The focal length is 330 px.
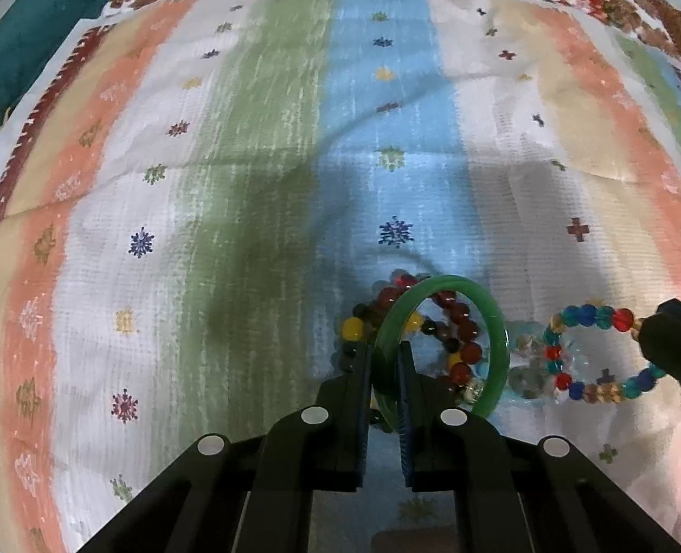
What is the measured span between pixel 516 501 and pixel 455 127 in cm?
26.2

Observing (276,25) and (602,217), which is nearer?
(602,217)

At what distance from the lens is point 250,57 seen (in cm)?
28.3

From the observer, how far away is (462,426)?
7.1cm

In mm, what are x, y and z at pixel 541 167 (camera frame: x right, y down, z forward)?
(160, -90, 224)

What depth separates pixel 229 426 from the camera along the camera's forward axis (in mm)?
173

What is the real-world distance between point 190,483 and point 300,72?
0.318m

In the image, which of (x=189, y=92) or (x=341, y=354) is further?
(x=189, y=92)

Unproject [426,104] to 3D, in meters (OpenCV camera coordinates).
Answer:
(0.069, -0.147, 0.250)

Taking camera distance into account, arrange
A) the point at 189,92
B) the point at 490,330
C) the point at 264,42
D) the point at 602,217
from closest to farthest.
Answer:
the point at 490,330, the point at 602,217, the point at 189,92, the point at 264,42

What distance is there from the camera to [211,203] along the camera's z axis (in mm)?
225

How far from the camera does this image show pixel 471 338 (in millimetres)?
186

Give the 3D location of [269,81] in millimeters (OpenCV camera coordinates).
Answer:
(-72, -180, 269)

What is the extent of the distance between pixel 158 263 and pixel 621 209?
0.377 m

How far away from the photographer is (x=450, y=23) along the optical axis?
0.991 ft

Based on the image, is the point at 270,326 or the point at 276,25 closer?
the point at 270,326

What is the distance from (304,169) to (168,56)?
0.886 feet

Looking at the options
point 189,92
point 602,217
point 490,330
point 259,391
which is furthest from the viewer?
point 189,92

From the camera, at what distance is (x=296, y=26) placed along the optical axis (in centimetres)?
30.2

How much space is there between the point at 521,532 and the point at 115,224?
0.957ft

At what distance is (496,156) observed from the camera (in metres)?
0.230

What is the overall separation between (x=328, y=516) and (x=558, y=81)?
45.5 centimetres

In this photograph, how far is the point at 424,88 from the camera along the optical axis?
25.9 centimetres
